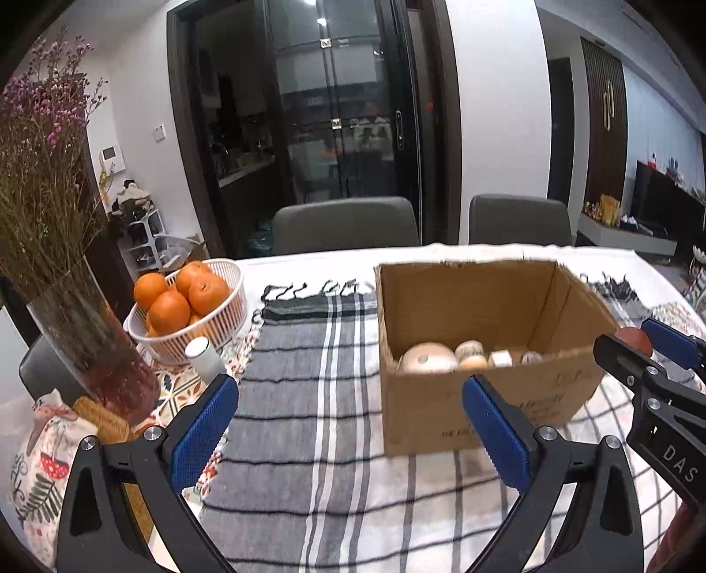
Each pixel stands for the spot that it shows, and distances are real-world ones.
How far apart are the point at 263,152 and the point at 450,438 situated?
3.47 metres

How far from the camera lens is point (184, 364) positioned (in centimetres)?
39.3

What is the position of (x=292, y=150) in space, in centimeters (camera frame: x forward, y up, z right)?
(132.6, 83.5, -31.7)

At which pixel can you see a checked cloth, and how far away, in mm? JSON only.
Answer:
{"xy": [308, 397], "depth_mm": 329}

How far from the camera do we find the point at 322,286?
0.54 m

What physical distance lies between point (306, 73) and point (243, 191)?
115.6 cm

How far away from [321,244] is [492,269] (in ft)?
1.57

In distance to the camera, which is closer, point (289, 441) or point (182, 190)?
point (289, 441)

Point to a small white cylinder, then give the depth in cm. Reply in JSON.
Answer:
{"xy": [203, 355], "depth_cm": 31.8}

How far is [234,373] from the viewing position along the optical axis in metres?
0.37

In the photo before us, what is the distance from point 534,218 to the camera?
0.63 meters

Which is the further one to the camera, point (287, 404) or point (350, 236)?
point (350, 236)

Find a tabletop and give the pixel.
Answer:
(486, 254)

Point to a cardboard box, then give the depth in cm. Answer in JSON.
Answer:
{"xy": [430, 407], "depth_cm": 18.4}

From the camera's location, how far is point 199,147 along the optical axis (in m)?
1.29

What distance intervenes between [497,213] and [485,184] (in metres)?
0.80

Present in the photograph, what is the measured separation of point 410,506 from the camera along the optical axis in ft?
0.67

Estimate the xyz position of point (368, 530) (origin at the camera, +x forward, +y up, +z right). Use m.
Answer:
(0.188, -0.220, 0.018)

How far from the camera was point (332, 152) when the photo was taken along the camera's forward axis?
4.393 ft

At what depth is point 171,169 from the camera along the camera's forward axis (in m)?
1.26

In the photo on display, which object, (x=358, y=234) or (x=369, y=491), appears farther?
(x=358, y=234)
